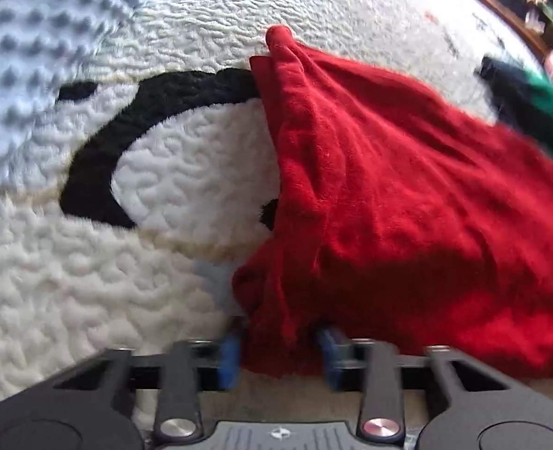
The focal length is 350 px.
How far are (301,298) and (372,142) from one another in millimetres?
108

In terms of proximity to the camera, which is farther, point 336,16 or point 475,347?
point 336,16

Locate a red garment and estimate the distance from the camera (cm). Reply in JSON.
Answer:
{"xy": [408, 207], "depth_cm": 16.8}

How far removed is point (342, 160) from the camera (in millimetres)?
161

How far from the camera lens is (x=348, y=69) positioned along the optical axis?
229mm

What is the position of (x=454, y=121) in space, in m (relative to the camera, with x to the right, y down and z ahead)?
(0.151, -0.089, 0.259)

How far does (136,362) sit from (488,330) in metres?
0.199

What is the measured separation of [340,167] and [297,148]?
22 millimetres

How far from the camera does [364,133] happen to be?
0.636ft

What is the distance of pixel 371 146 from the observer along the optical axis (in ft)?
0.625

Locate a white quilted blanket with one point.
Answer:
[45,282]

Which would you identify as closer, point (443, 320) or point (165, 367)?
point (165, 367)

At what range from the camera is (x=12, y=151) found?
5.48 inches

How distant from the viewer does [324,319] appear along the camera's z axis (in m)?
0.141

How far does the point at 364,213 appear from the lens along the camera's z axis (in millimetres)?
153

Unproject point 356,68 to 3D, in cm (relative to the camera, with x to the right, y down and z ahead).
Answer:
(5.9, -11.6, 23.3)

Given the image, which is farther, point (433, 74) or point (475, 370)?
point (433, 74)

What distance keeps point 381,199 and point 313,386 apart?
96 mm

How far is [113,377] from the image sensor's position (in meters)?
0.072
